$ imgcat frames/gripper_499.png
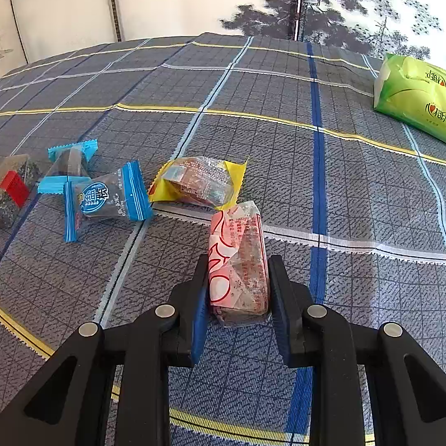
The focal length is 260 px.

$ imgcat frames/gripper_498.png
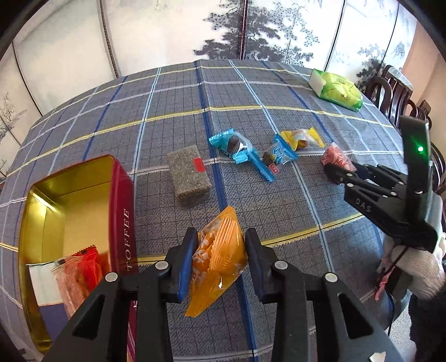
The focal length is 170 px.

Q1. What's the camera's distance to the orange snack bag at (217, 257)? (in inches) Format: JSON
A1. {"answer_in": 3.7}

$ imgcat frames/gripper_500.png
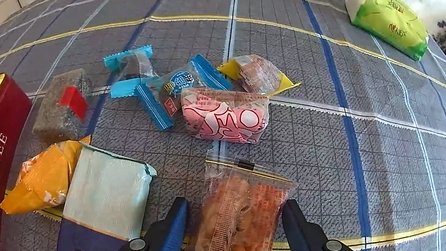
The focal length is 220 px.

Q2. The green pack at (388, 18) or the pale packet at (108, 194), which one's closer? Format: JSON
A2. {"answer": "pale packet"}

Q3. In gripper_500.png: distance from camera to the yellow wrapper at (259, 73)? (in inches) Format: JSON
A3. {"answer_in": 5.8}

